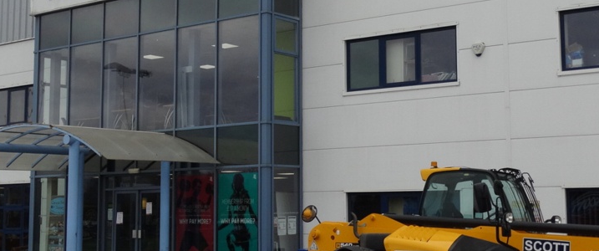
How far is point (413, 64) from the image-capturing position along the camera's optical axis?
57.4ft

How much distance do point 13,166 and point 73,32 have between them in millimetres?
3364

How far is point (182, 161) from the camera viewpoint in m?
18.6

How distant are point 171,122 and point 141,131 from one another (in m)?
0.75

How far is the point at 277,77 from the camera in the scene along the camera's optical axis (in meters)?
18.6

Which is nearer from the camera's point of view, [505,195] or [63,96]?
[505,195]

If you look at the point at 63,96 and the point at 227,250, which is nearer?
the point at 227,250

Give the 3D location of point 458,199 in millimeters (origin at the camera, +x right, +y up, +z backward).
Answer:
(1999, -931, -11599)

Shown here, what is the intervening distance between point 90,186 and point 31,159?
1515 millimetres

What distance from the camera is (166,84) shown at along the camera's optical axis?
2002 centimetres

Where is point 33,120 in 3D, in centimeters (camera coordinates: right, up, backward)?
(-623, 12, -2215)

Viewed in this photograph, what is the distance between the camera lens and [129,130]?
62.7 ft

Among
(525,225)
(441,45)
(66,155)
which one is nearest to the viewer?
(525,225)

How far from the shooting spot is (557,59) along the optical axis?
1550 centimetres

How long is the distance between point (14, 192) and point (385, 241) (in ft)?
50.4

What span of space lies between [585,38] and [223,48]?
7.39 m

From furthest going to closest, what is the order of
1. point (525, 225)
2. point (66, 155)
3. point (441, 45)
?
point (66, 155) > point (441, 45) > point (525, 225)

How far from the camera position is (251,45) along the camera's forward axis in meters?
18.6

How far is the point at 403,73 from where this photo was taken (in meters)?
17.6

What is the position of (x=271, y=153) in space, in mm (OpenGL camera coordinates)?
(-530, -542, -18105)

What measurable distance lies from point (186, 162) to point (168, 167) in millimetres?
434

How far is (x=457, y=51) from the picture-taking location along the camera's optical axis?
16763 millimetres
